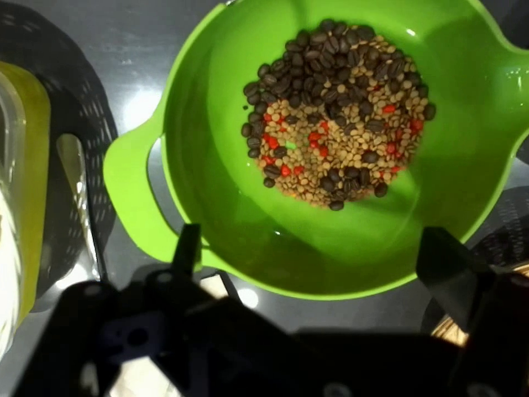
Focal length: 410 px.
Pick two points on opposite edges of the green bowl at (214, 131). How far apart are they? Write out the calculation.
Actual size ~ 21.8 cm
Edges: (109, 149), (517, 149)
Size in the image = 517 - 109 = 408 px
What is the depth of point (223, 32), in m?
0.23
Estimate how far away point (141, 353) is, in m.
0.12
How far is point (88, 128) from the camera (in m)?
0.31
